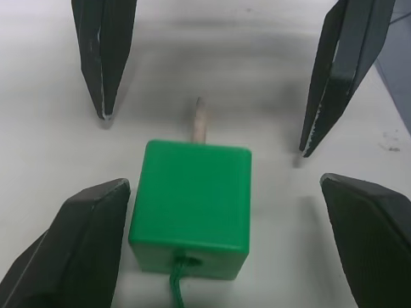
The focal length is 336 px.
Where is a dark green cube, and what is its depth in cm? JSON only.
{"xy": [192, 205], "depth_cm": 8.3}
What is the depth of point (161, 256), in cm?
8.4
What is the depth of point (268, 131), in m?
0.13
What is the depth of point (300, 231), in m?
0.11
